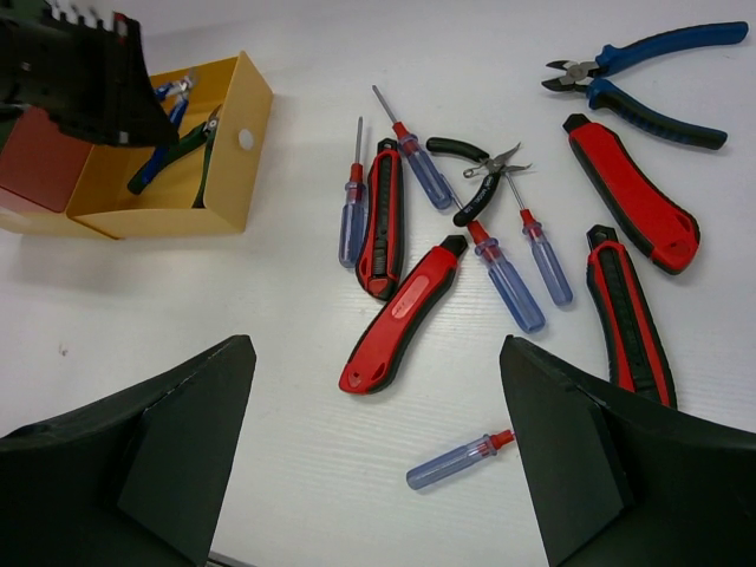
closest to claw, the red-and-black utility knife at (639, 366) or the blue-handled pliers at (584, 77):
The red-and-black utility knife
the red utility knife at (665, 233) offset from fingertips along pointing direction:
16 centimetres
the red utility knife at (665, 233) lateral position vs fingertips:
Right 20 centimetres
